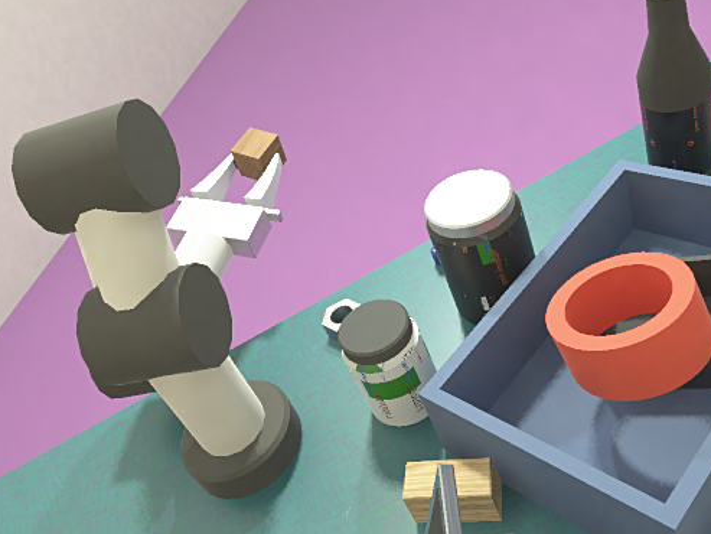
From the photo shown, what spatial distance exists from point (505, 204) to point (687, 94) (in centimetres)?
18.4

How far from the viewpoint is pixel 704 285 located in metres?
0.626

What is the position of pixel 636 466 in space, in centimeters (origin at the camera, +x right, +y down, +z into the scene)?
(20.4, 14.5, 55.1)

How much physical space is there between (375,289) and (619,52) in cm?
222.9

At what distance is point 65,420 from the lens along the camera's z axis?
88.98 inches

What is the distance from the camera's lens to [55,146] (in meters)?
0.523

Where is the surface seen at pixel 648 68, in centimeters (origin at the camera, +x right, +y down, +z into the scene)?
(25.1, -17.0, 64.2)

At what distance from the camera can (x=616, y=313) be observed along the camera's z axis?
58.3 cm

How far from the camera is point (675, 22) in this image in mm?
610

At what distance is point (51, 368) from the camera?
2.479m

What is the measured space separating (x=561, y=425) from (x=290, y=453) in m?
0.232

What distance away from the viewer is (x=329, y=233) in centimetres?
248.7

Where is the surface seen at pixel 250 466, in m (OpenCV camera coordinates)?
(-0.089, 0.169, 0.635)

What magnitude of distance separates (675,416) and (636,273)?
11.2cm

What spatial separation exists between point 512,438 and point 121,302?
29.8cm

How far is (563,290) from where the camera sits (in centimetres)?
57.1

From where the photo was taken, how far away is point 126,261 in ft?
1.788
